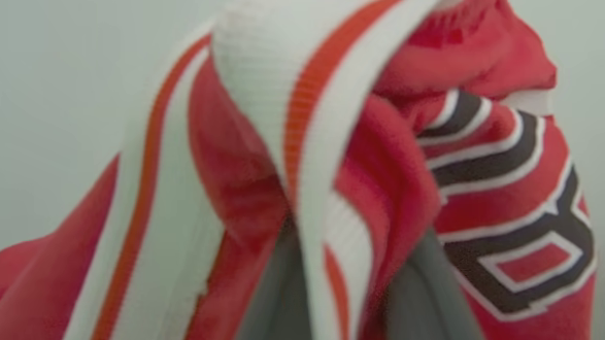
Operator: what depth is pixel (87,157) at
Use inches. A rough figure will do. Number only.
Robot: 23
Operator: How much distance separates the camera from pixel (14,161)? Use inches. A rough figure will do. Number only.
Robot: 22
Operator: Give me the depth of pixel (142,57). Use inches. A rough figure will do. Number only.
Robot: 22
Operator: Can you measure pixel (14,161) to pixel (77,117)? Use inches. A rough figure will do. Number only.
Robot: 3
